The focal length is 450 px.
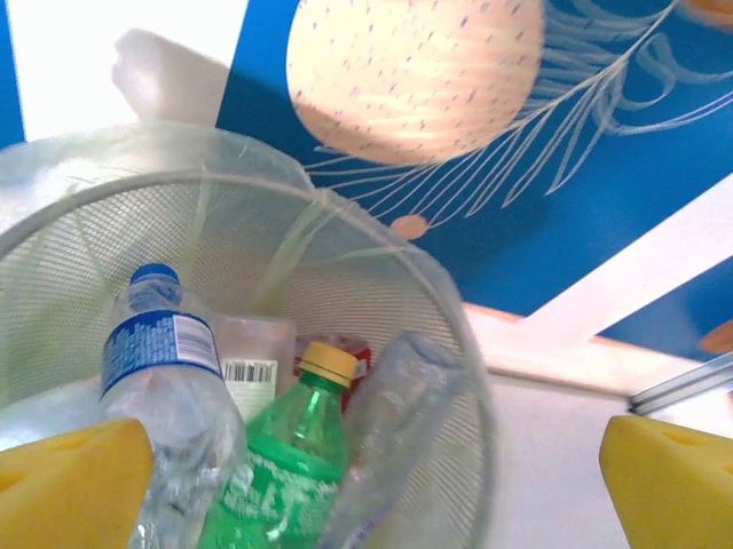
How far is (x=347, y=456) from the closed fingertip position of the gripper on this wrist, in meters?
0.18

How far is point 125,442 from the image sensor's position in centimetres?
8.6

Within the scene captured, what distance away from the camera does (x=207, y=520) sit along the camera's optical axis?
213mm

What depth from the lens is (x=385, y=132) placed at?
13.44 inches

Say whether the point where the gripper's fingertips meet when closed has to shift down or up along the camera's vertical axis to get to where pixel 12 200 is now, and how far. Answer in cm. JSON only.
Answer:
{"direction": "up", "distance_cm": 6.7}

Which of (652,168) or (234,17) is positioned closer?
(234,17)

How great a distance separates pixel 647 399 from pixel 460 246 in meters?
0.59

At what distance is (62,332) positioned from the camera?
269 millimetres

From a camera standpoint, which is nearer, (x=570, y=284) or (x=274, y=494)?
(x=274, y=494)

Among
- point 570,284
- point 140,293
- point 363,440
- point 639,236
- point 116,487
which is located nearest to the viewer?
point 116,487

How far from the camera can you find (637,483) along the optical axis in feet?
0.27

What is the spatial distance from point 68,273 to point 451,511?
0.24m

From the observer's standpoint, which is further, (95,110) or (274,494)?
(95,110)

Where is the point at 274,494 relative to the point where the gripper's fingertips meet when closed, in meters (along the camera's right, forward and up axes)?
(-0.046, 0.120, -0.071)

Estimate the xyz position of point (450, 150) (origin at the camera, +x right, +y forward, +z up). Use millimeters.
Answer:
(67, 359, 98)

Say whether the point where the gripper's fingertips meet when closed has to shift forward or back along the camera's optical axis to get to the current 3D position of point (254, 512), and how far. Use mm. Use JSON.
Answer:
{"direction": "forward", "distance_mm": 118}

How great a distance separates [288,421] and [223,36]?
0.768 ft

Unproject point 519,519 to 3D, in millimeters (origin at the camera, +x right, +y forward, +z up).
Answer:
(189, 553, -306)

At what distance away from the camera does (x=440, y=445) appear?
258 millimetres

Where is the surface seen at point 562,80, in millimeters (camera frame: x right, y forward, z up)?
(138, 314, 136)

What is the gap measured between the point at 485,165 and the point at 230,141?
207 mm

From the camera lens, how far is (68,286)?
247 millimetres

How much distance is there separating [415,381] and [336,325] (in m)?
0.09

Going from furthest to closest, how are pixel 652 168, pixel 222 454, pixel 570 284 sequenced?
pixel 570 284 > pixel 652 168 > pixel 222 454

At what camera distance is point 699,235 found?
45.9 centimetres

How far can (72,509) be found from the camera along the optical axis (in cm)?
7.2

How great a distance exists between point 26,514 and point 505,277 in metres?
0.48
